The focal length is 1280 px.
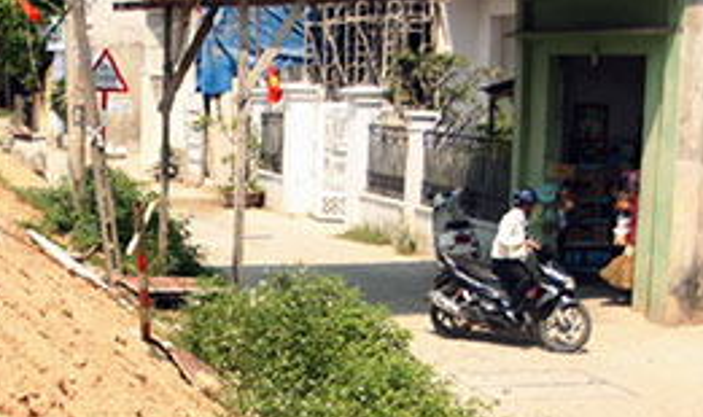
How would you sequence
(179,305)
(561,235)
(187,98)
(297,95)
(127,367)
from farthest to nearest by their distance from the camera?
(187,98) → (297,95) → (561,235) → (179,305) → (127,367)

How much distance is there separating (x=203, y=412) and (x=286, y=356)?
98cm

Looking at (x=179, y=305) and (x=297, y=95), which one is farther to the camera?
(x=297, y=95)

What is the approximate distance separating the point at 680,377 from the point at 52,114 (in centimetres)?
3256

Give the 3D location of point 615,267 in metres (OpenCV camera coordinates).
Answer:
(2.97, 0.67, 15.02)

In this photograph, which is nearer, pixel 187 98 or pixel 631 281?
pixel 631 281

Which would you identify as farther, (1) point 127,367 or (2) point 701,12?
(2) point 701,12

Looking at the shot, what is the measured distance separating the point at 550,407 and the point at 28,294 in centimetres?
436

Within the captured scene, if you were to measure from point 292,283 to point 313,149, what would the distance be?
12684mm

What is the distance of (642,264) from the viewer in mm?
14355

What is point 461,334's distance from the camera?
1345cm

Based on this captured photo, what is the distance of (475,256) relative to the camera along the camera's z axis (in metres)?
13.6

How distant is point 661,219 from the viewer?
14.0 m

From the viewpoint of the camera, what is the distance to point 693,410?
10.9 meters

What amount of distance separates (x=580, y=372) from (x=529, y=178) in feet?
17.3

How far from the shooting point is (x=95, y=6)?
36158mm

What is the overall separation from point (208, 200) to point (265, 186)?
2045 mm

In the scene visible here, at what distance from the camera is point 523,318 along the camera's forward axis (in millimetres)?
12919

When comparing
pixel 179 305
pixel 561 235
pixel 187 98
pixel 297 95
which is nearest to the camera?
pixel 179 305

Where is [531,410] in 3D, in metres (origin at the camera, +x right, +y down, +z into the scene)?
(1.45, 1.64, 10.66)

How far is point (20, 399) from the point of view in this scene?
6.50 meters

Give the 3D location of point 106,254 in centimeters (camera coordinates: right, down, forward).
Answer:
(-257, 48, 1325)

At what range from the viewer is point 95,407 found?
7.34 meters
